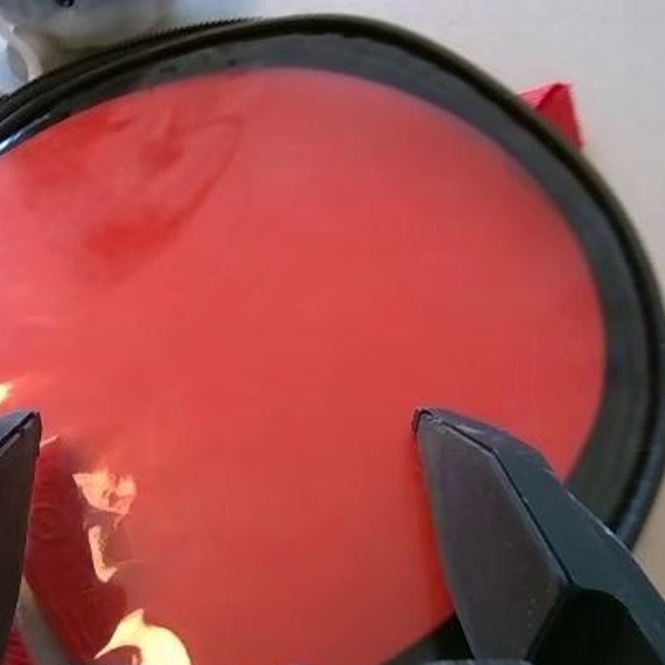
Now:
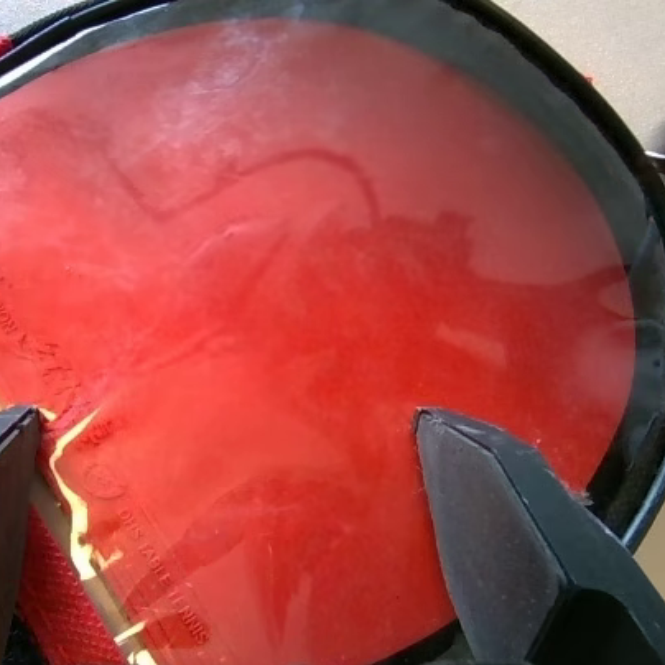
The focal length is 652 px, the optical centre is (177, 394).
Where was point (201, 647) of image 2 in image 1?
out of view
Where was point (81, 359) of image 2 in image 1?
hidden
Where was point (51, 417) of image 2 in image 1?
out of view
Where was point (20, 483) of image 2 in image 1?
on the gripper
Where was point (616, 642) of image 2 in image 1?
on the gripper
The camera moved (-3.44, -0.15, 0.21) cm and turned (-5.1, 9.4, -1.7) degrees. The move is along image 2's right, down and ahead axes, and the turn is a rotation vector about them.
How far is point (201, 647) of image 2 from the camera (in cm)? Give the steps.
Same point in image 1: out of view, so can't triangulate
Depth ≈ 11.5 cm
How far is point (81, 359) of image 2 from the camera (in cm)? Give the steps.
Same point in image 1: hidden, so can't triangulate
Depth ≈ 13.0 cm
